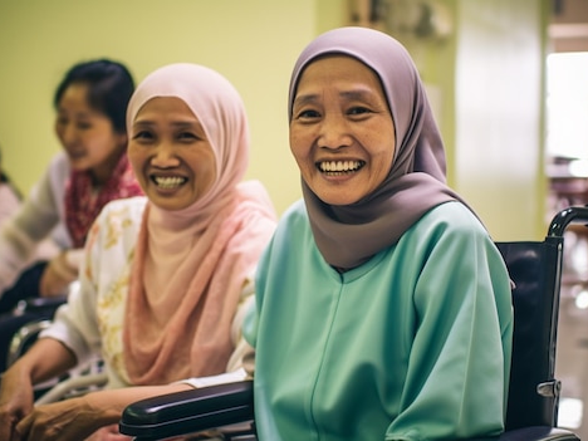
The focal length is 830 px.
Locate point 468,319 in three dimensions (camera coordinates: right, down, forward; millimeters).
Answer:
(246, 140, 1171)

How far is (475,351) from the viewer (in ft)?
3.87

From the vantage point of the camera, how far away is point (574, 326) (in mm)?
5247

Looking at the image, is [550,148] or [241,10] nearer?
[241,10]

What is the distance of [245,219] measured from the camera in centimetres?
179

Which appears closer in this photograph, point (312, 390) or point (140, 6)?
point (312, 390)

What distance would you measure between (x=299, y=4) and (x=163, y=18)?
0.40 meters

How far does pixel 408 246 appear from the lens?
4.16 feet

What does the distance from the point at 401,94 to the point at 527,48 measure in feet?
12.1

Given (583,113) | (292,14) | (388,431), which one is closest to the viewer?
(388,431)

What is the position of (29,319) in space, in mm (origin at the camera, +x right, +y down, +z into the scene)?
(-678, 255, 2147)

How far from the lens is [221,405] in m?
1.41

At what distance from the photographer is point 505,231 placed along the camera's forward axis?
3.98 m

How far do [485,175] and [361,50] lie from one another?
2.47 meters

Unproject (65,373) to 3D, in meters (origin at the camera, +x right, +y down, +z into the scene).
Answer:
(-0.57, 0.38, 2.09)

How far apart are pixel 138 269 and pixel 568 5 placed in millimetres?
10246

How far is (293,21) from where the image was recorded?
226 cm

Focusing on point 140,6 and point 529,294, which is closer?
point 529,294

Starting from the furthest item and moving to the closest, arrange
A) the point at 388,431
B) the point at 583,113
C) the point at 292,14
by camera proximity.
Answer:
1. the point at 583,113
2. the point at 292,14
3. the point at 388,431

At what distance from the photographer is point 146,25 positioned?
7.81ft

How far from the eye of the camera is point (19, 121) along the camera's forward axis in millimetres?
2709

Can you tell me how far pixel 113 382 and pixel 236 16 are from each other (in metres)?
1.06

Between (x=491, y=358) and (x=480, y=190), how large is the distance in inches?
95.0
